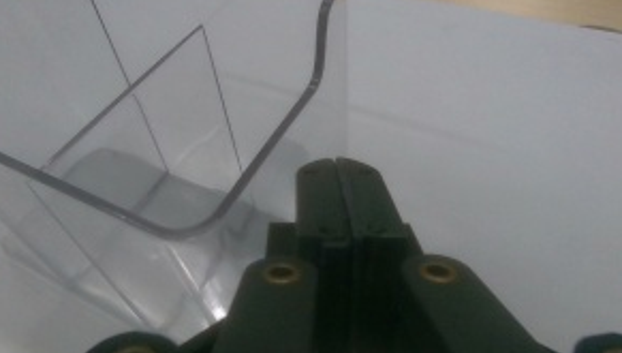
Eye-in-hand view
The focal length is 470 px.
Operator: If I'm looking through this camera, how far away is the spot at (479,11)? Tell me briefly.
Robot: It's about 261 mm away.
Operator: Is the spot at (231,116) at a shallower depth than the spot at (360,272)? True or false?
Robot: false
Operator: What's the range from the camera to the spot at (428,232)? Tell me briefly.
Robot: It's 171 mm away.
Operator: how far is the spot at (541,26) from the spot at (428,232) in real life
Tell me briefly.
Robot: Somewhere around 149 mm.
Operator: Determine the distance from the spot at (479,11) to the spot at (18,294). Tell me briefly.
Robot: 260 mm
